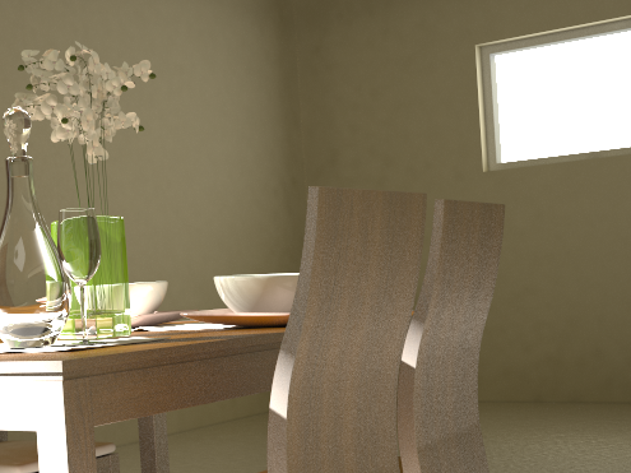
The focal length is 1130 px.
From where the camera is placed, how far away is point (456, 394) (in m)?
2.37

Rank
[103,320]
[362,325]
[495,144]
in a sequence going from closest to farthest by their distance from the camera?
[362,325]
[103,320]
[495,144]

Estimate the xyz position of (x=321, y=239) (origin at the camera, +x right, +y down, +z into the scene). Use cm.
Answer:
(1, 0, 167)

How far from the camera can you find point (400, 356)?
1.98 m

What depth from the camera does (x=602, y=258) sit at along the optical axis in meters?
7.31

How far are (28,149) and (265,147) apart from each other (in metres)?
2.35

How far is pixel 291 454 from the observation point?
5.55 ft

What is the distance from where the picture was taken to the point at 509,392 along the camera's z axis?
761 cm

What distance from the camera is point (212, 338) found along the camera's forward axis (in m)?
1.97

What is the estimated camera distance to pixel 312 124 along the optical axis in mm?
8374

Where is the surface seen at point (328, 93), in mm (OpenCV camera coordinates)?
(84, -1030, 8311)

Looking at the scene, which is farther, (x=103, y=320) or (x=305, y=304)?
(x=103, y=320)

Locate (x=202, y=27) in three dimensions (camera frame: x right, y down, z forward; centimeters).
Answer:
(-74, -136, 742)

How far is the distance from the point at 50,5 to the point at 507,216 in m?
3.28

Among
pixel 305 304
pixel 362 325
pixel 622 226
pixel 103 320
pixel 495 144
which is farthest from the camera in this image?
pixel 495 144

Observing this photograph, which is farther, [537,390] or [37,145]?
[537,390]

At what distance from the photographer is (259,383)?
1.99m

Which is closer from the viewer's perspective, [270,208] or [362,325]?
[362,325]

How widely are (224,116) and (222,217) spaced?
2.24ft

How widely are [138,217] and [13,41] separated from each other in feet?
4.34

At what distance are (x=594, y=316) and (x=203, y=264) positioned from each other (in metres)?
2.49

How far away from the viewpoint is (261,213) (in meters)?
7.87

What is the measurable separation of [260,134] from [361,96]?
795 millimetres
